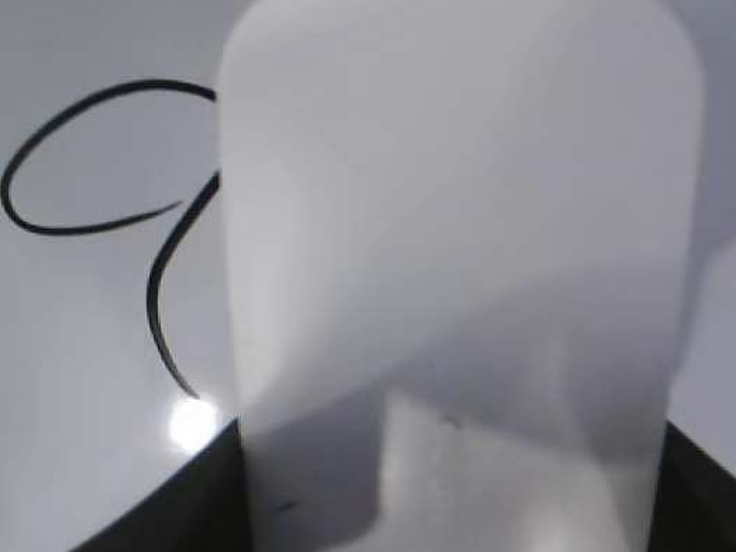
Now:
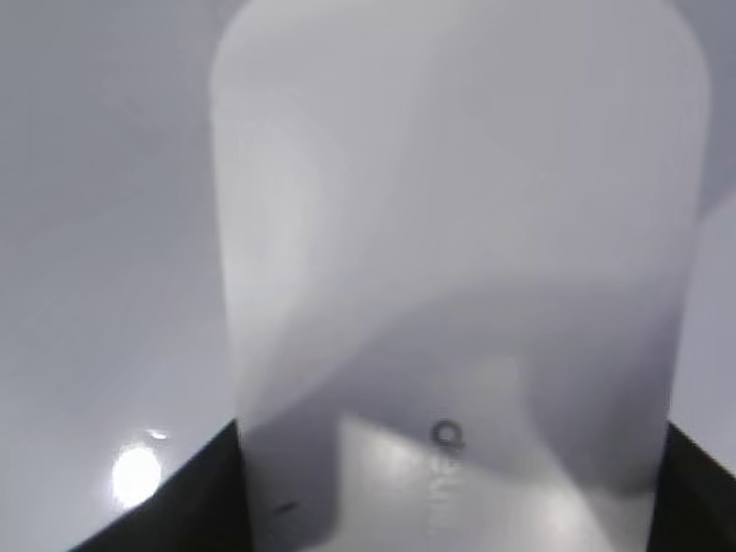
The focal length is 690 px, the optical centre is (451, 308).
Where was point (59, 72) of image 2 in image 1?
out of view
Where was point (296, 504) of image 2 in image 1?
moved
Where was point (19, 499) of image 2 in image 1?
[50, 345]
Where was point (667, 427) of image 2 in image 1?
on the gripper
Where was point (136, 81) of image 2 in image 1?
out of view
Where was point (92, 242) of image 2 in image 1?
[133, 56]
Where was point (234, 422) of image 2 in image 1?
on the gripper
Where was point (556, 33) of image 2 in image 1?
out of view
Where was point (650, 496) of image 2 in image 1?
on the gripper
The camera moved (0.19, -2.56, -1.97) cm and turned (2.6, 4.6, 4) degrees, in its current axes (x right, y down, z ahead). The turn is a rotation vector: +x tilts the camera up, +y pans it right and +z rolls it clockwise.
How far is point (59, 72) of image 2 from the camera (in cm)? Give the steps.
Match in image 1: out of view, so can't triangulate
Depth by eye ≈ 14.8 cm
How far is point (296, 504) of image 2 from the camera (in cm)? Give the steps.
Match in image 1: it moved, so can't triangulate
Depth by eye ≈ 10.5 cm
